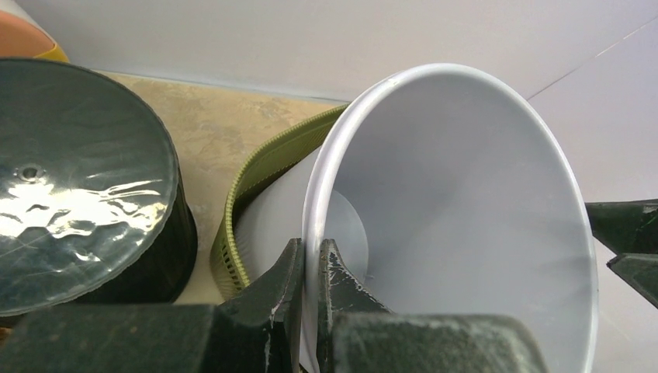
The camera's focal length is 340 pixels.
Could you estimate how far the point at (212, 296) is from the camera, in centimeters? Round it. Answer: The point at (212, 296) sits about 49 centimeters away.
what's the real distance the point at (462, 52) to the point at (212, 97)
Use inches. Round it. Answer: That's roughly 19 inches.
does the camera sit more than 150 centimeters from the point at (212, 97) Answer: No.
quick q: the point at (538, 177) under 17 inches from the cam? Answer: Yes.
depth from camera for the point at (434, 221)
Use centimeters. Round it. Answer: Roughly 32 centimeters.
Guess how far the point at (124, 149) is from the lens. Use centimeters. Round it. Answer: I'd estimate 25 centimeters.
